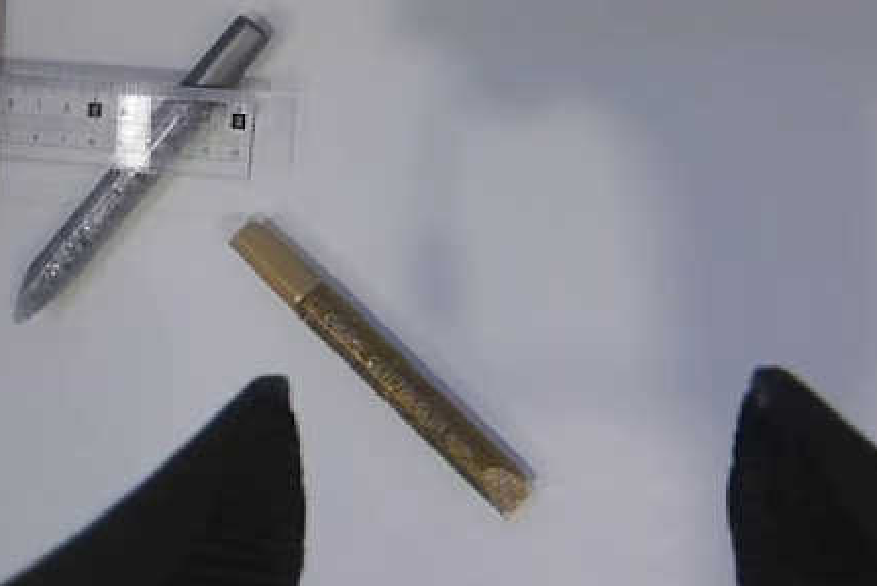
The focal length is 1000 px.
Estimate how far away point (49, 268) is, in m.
0.34
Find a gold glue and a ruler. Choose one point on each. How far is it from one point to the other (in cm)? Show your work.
Gold glue: at (382, 366), depth: about 33.0 cm
Ruler: at (60, 109), depth: about 34.1 cm
Gap across the image: about 14.0 cm
Depth gap = 34.1 - 33.0 = 1.1 cm
Straight-line distance = sqrt(gap across the image^2 + depth gap^2) = sqrt(14.0^2 + 1.1^2) = 14.0 cm
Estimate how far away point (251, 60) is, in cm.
34.5
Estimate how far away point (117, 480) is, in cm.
35.2
